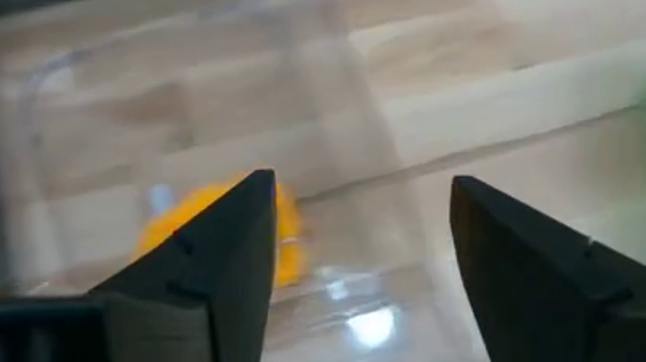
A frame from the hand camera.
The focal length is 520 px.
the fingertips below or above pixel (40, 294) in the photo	Above
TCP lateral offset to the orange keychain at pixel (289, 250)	Left by 2.8 centimetres
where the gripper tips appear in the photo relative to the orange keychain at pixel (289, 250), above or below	Above
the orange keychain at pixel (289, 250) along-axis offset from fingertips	13.2 centimetres
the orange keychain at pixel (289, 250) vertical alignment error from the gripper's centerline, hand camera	Down by 10.8 centimetres
